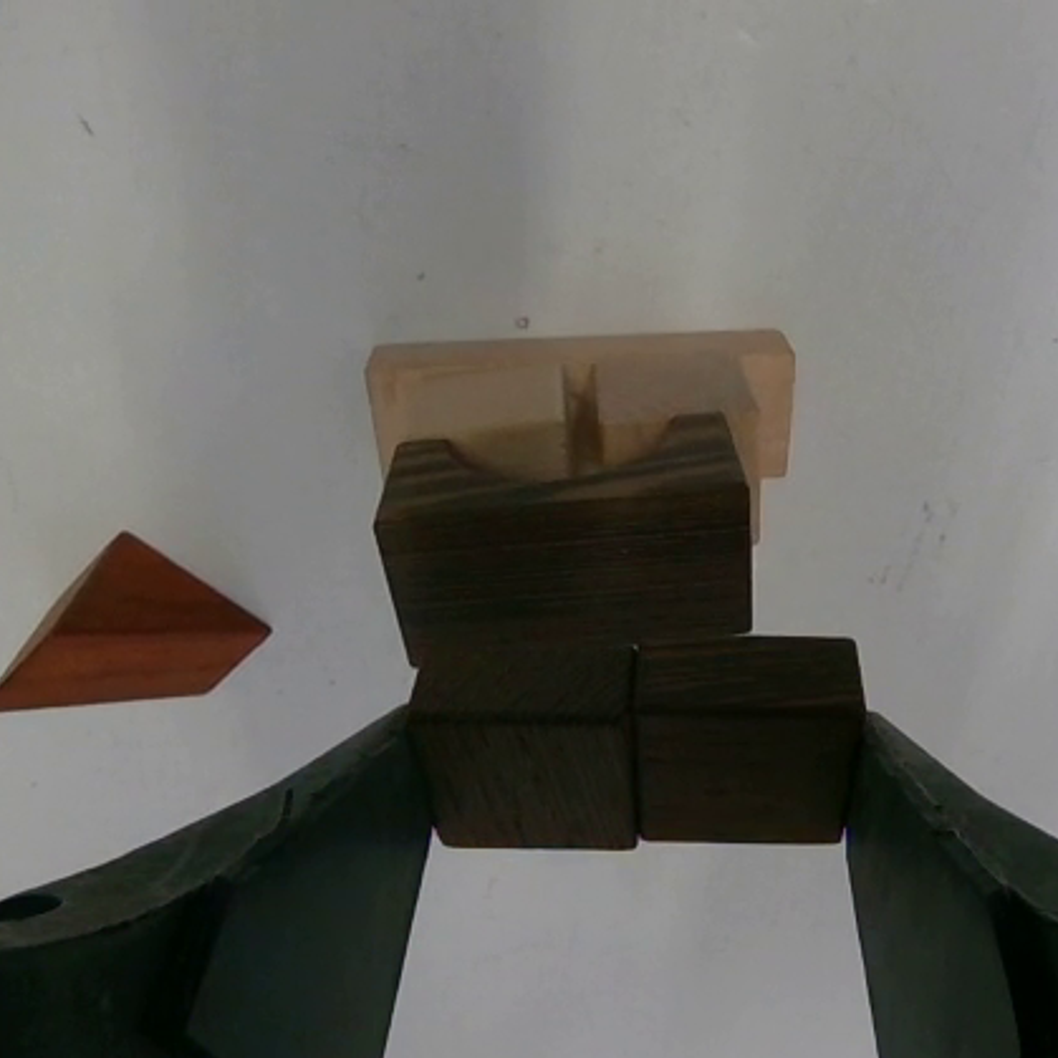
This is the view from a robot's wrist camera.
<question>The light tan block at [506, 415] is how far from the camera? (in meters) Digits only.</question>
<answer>0.182</answer>
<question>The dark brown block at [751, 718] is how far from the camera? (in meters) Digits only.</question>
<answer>0.129</answer>
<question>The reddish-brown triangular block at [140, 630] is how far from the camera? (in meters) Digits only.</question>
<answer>0.217</answer>
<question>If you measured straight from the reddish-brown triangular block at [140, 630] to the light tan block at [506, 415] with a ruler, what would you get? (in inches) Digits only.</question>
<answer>4.0</answer>
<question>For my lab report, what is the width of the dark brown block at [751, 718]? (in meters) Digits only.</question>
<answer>0.029</answer>
